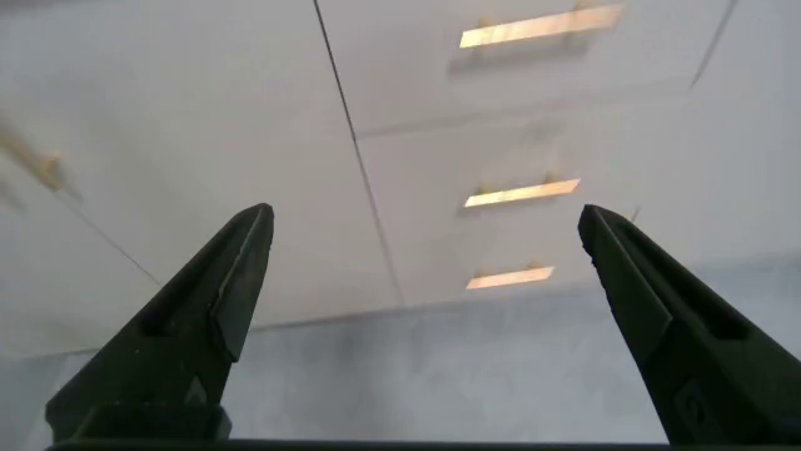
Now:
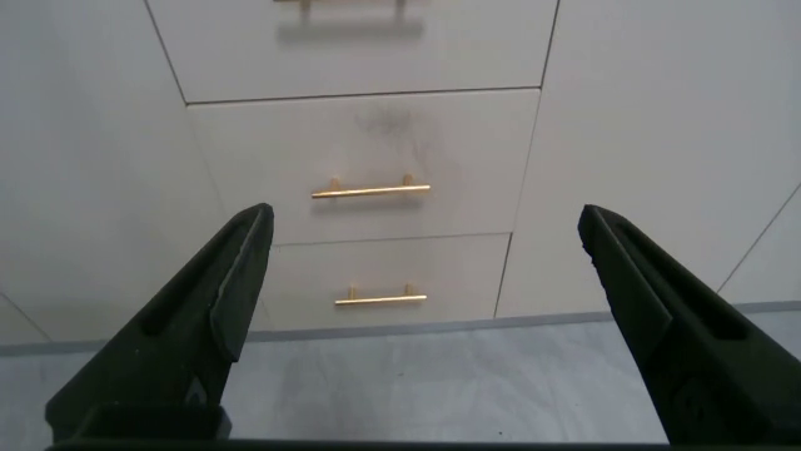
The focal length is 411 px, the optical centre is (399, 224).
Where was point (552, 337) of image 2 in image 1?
hidden
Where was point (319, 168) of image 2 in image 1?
[472, 179]
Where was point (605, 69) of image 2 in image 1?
[755, 59]
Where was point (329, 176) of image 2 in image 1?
[480, 184]
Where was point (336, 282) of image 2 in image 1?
[467, 269]
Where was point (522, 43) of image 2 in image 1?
[679, 49]
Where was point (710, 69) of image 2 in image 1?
out of view
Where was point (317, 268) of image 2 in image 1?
[453, 260]
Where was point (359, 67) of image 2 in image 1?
[524, 91]
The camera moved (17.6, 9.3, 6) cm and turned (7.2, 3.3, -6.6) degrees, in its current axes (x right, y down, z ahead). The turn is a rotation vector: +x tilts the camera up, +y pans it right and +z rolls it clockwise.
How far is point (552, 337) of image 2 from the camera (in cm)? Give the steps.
Match in image 1: hidden, so can't triangulate
Depth by eye ~ 85.8 cm
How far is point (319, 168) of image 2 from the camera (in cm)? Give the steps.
Match in image 1: (472, 179)
Lens distortion: small
Corrected for the turn = (472, 179) rotated by (-7.2, -3.3, 6.6) degrees = (449, 238)
Disparity in x = 449 - 319 = 130 px
Pixels from centre = 449 - 399 = 50 px
Depth = (focal length * move right - pixels from centre * move ahead) / disparity = (411 * 17.6 - 50 * 6) / 130 = (7233.6 - 300) / 130 = 6933.6 / 130 = 53.3 cm
